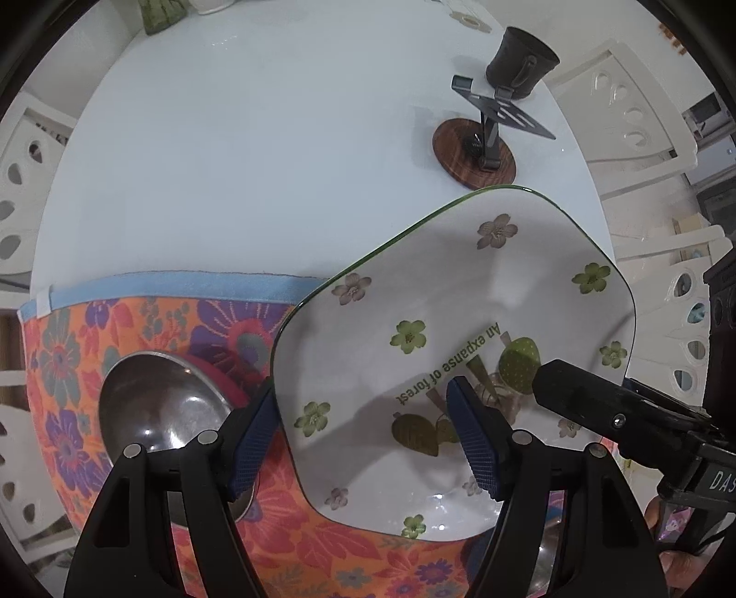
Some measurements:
In this picture, how far from the camera is the point at column 199, row 258, in cm? Digits only.
18.4

Say the depth of the point at column 310, row 92. Report lengths in cm. Digits only.
21.4

How far is the point at column 245, row 304 from the point at column 197, row 208, in cm? Digits only.
9.5

The point at column 420, row 287 is it farther from camera than the point at column 245, row 304? Reply YES or NO.
NO.

What's the distance from my viewpoint to the point at column 407, row 546, in cm? Digits only.
16.9

What's the distance to the point at column 197, row 208 from the camera position, in cm? Digits only.
18.9

What distance separates the point at column 370, row 268 from the camera, in cm? Digits only.
10.4

